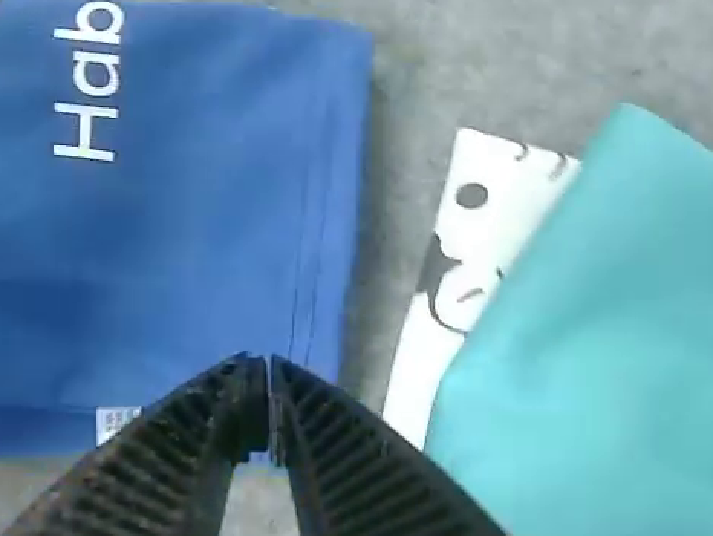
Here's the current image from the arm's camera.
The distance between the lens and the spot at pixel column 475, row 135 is 240 mm.
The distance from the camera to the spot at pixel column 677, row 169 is 215 mm.
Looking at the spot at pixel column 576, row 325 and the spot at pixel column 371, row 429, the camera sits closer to the spot at pixel column 371, row 429.
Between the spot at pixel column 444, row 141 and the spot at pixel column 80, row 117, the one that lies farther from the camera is the spot at pixel column 444, row 141.
